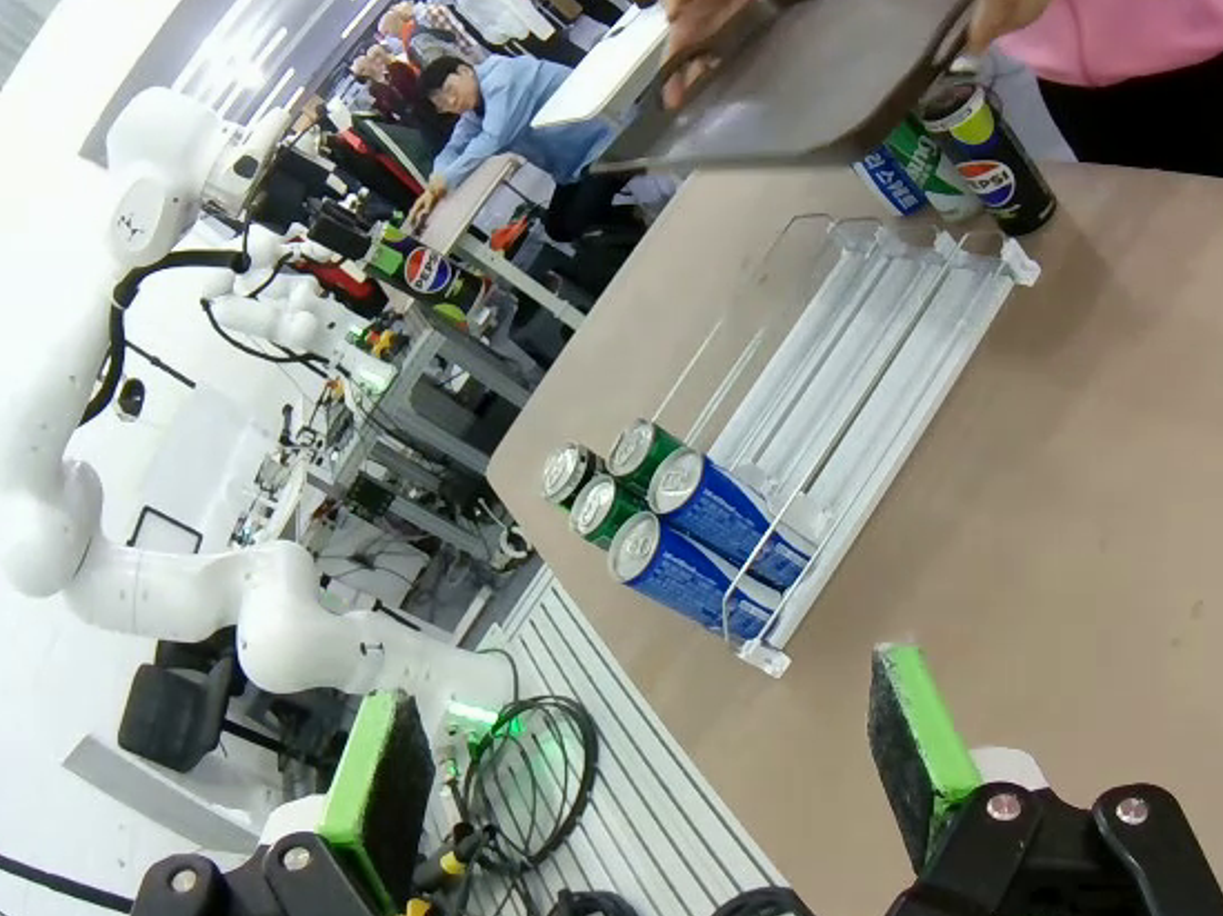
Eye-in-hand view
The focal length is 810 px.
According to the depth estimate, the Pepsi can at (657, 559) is 53.0 cm from the camera.
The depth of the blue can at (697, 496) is 53.2 cm.
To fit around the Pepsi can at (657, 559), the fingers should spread 4.6 cm.
